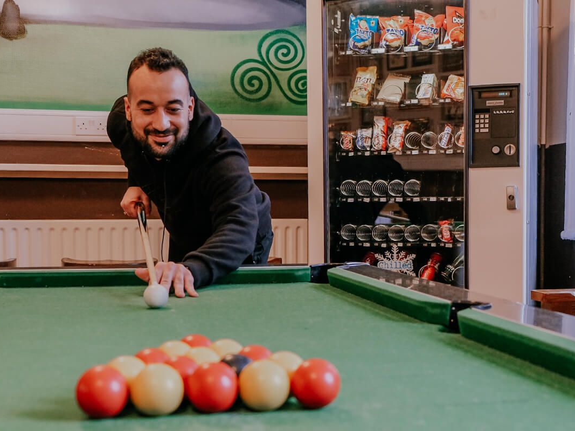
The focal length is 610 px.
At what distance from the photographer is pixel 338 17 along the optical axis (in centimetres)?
373

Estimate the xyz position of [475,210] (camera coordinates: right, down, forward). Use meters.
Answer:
(1.02, -0.02, 3.28)

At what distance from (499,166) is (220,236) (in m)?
1.85

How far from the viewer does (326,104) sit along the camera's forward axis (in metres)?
3.50

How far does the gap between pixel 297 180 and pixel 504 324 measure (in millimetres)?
3045

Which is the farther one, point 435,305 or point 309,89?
point 309,89

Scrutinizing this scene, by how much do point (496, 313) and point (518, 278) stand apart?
2222mm

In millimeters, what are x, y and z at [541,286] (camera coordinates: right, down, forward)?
(1677, 471, 3958)

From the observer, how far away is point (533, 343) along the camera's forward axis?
38.6 inches

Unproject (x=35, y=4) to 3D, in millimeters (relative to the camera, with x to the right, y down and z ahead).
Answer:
(-1587, -1333, 3875)

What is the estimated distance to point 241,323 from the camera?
135cm

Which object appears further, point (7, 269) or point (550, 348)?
point (7, 269)

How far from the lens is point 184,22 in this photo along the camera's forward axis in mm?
4017

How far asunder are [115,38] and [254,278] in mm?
2557

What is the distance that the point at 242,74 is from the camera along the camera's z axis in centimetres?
408

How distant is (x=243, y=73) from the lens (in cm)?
408

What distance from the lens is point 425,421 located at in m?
0.73

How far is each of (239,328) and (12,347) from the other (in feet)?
1.43

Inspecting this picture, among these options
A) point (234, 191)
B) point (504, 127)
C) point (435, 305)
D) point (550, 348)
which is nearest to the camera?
point (550, 348)

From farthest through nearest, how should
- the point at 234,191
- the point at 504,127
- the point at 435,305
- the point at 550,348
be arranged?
the point at 504,127, the point at 234,191, the point at 435,305, the point at 550,348

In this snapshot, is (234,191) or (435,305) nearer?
(435,305)

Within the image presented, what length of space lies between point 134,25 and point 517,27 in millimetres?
2349

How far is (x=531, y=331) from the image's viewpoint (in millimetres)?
1024
